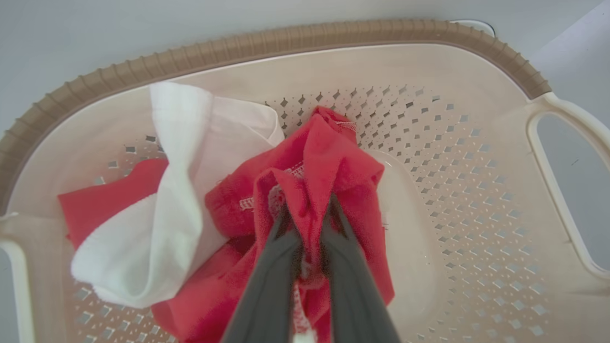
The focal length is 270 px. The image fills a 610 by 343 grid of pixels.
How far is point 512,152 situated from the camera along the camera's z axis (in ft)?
0.462

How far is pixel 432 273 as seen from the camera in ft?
0.722

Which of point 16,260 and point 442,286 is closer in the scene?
point 16,260

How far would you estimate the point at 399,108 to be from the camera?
0.179 meters

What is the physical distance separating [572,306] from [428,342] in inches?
4.25

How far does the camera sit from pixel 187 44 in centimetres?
12.0

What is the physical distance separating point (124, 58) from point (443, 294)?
0.848 ft

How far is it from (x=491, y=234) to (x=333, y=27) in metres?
0.156

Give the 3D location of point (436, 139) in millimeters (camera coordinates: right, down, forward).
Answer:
(90, -22, 180)

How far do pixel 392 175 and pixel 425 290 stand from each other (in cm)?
9.9

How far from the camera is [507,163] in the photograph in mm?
146

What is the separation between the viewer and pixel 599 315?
0.118 meters

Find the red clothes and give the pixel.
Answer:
(316,161)

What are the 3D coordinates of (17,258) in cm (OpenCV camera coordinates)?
(-15.2, 4.7, 14.0)

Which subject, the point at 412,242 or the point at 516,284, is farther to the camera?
the point at 412,242

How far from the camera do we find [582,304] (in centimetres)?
12.5

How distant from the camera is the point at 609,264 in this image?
0.293 m

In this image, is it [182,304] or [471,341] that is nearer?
[182,304]
